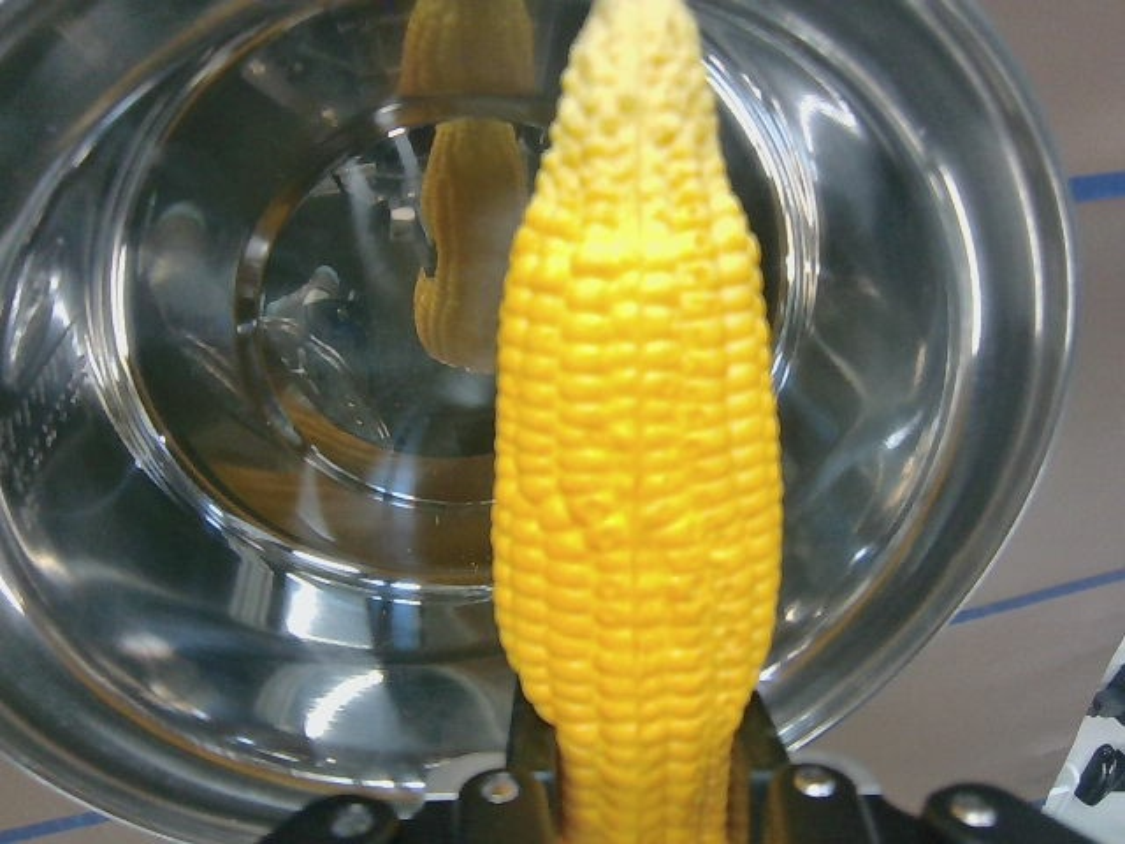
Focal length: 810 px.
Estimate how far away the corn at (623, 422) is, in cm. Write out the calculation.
True size: about 4.3 cm
Edge pixels: (498, 422), (776, 422)
Size in the image = 776 - 498 = 278 px
Distance = focal length * true size / size in the image = 810 * 4.3 / 278 = 12.5 cm
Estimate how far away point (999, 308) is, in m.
0.176
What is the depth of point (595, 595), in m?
0.127
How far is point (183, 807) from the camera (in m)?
0.191
